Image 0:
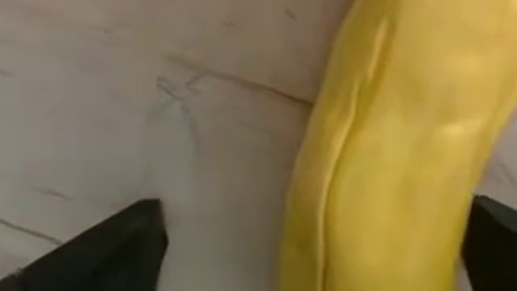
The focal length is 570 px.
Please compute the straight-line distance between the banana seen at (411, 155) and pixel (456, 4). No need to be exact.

approximately 2 cm

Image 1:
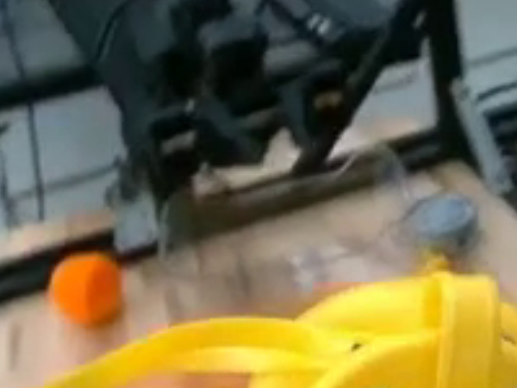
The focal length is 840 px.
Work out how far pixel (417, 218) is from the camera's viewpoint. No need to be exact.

approximately 92 cm

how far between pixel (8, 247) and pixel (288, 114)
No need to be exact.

approximately 54 cm

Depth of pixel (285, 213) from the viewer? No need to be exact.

approximately 106 cm

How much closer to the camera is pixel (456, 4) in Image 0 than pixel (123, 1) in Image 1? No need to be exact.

80 cm

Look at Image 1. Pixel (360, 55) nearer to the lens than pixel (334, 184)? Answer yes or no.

no

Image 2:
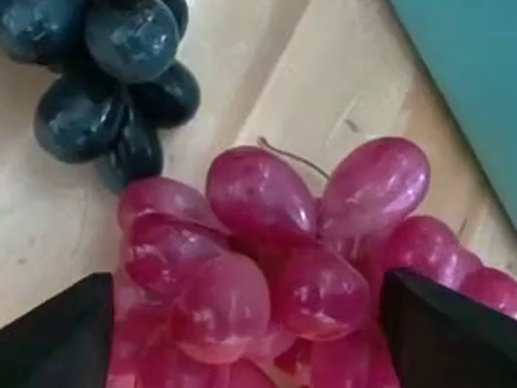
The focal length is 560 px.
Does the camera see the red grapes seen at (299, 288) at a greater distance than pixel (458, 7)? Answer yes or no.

no

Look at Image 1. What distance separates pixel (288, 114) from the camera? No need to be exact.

approximately 75 cm

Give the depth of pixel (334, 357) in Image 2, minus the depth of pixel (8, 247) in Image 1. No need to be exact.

-104 cm

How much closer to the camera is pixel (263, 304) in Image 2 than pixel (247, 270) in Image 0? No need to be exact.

2 cm

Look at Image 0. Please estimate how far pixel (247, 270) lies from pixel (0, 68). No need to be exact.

approximately 6 cm

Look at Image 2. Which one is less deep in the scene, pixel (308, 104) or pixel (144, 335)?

pixel (144, 335)

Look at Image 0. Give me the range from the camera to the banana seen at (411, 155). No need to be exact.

approximately 8 cm

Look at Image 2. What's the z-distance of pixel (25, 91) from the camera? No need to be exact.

approximately 13 cm

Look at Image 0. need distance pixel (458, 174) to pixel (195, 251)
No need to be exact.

approximately 5 cm

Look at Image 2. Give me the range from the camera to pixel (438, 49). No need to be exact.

approximately 18 cm

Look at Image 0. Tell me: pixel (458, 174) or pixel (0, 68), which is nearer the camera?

pixel (458, 174)

